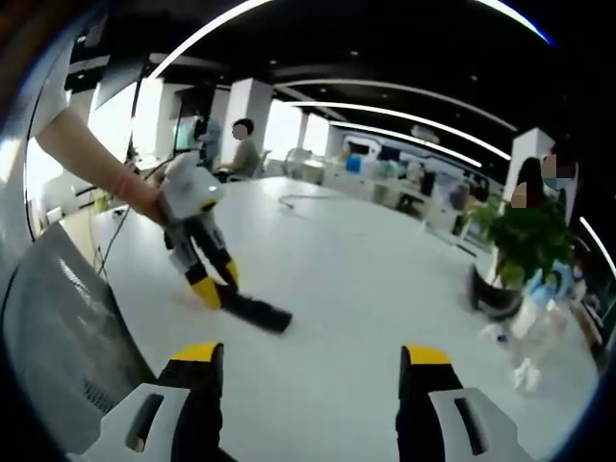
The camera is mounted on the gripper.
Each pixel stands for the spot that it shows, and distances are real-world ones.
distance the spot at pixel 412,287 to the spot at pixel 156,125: 341 centimetres.
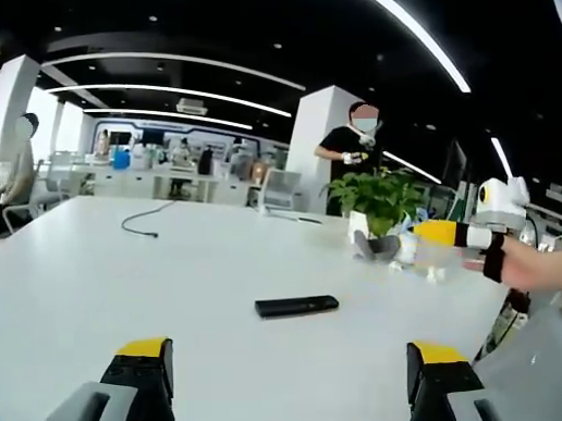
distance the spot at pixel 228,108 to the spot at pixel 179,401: 541 centimetres.
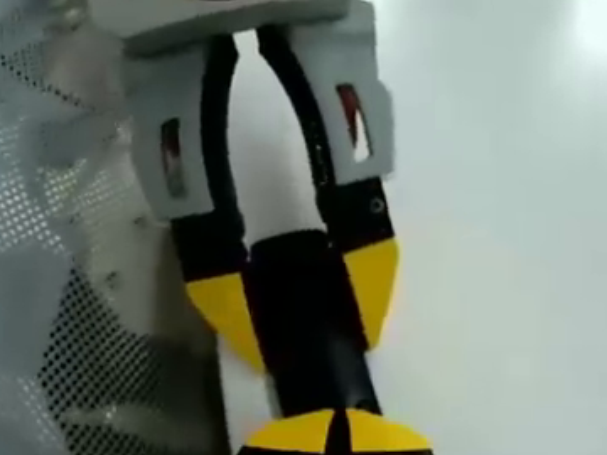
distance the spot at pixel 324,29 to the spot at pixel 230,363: 14 centimetres.
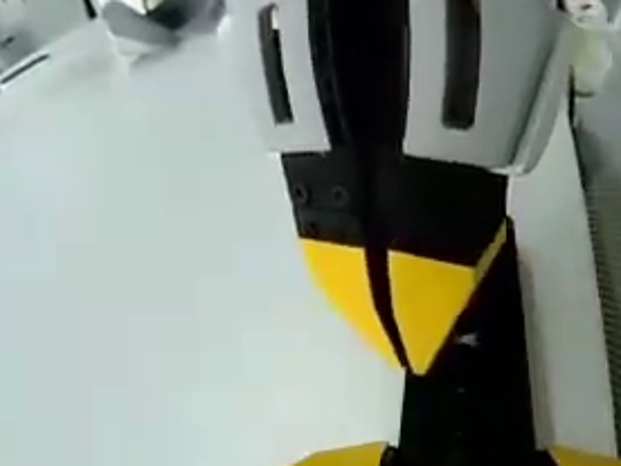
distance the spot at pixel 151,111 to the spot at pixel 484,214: 37 centimetres.
